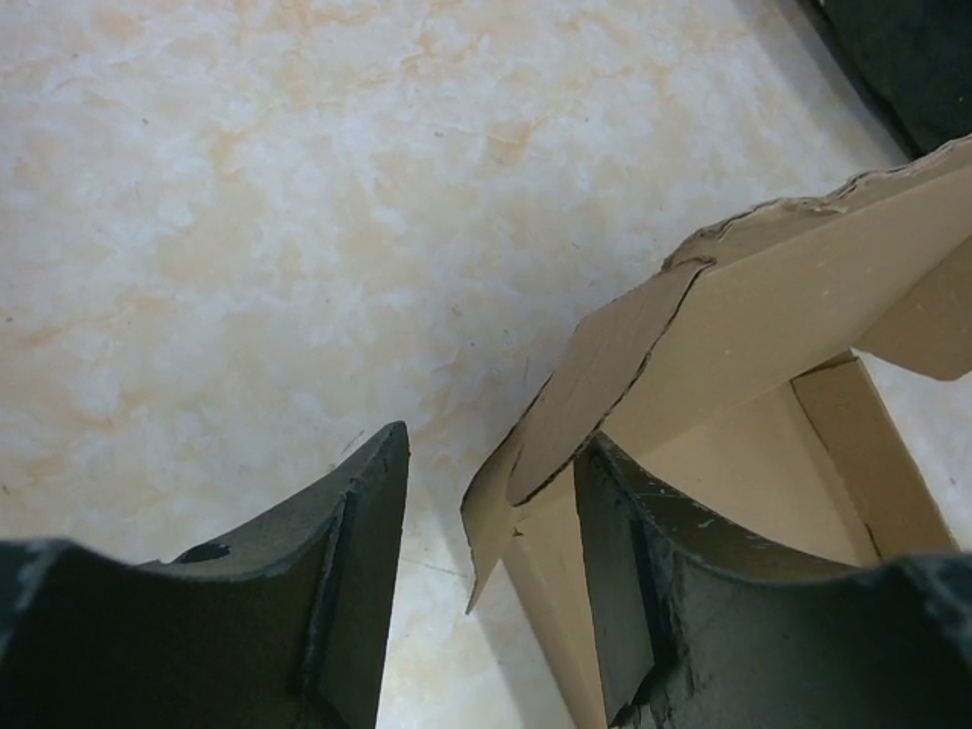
- fingers to the box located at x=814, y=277 how far
Give it in millimetres.
- 146 mm
